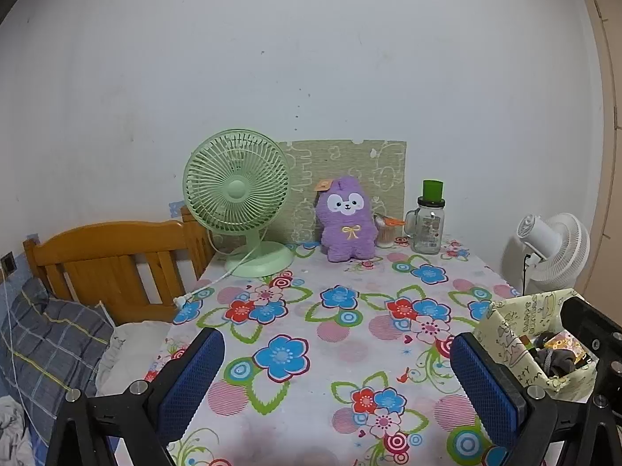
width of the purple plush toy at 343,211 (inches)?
4.9in
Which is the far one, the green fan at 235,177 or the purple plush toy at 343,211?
the purple plush toy
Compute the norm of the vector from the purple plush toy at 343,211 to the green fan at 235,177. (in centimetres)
27.8cm
